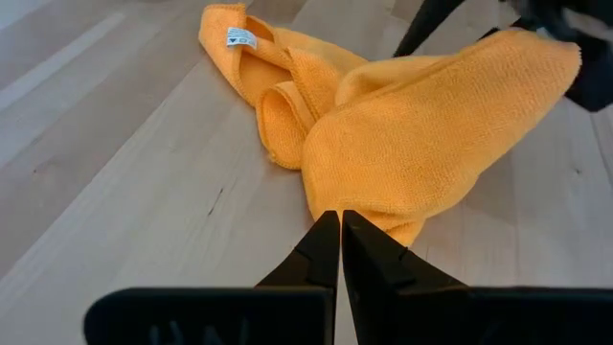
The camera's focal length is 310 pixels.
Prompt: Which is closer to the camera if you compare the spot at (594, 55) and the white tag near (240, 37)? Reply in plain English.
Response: Comparing the spot at (594, 55) with the white tag near (240, 37), the nearer to the camera is the spot at (594, 55).

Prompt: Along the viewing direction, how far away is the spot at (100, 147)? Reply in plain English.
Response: Seen from the camera, the spot at (100, 147) lies at a depth of 8.0 in.

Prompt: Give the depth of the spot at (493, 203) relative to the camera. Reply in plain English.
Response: The z-distance from the camera to the spot at (493, 203) is 9.5 in.

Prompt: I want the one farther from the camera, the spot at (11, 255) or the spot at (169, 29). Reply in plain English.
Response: Measured from the camera, the farther of the spot at (11, 255) and the spot at (169, 29) is the spot at (169, 29).

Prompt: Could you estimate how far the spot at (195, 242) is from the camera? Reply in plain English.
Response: The camera sees the spot at (195, 242) at a depth of 7.2 in.

